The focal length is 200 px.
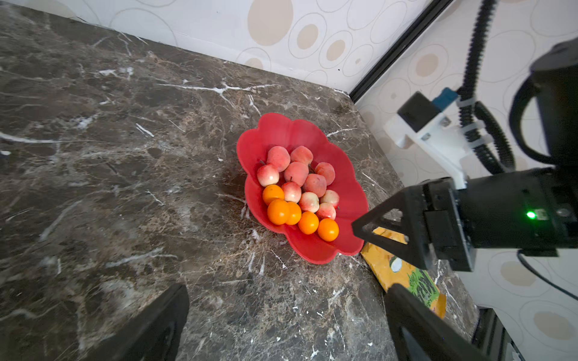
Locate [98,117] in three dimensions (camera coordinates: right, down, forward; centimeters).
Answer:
(-23.5, -7.4, 25.4)

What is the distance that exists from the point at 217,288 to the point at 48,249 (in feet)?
0.51

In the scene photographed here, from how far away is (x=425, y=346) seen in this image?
0.07m

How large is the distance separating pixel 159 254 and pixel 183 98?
0.771 feet

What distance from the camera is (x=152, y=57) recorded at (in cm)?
34.1

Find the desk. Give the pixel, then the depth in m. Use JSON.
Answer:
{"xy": [125, 187], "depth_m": 0.233}

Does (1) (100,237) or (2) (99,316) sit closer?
(2) (99,316)

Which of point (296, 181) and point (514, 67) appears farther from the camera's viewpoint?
point (514, 67)

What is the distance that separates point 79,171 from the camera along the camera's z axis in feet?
0.71

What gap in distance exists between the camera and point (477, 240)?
0.542 feet

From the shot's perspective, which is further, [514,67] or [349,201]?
[514,67]

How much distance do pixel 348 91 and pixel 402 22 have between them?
23.5 cm

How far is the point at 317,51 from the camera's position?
0.56 m

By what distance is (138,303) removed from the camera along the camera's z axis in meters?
0.19

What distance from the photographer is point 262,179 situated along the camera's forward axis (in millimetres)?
313

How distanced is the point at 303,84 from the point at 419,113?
44.6 cm

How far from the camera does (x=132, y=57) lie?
12.63 inches

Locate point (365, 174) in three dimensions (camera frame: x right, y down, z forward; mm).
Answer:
(209, -14, 531)
